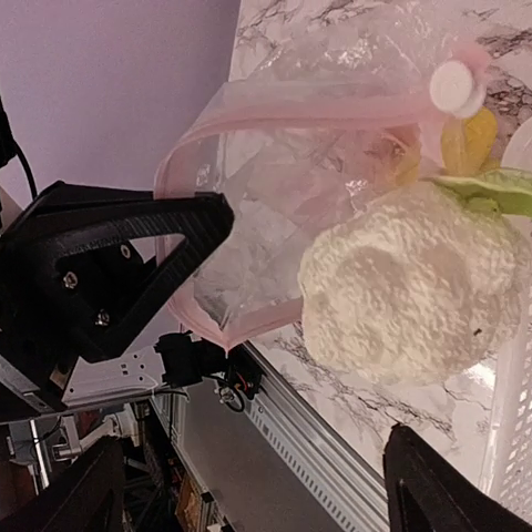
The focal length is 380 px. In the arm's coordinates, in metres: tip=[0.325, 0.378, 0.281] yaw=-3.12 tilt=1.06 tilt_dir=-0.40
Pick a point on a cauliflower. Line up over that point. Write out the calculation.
Cauliflower: pixel (409, 285)
Spot straight below the gripper: (427, 380)
Error right in the image: about -0.004 m
Error up in the image: about 0.039 m
Image right, in the arm's axes = (cos(yaw), sin(yaw)) = (cos(-3.12), sin(-3.12)) = (-1.000, -0.022)
Image up, in the arm's axes = (-sin(yaw), cos(yaw)) = (0.022, -1.000)
Move = error right * image right + error up * image up = -0.004 * (-1.000, -0.022) + 0.039 * (0.022, -1.000) = (0.005, -0.039) m
New position = tip + move = (0.325, 0.378) + (0.005, -0.039) = (0.330, 0.339) m
Distance to move = sqrt(0.005^2 + (-0.039)^2) = 0.039 m
Lined up before the move (within 0.02 m)? 0.039 >= 0.02, so no
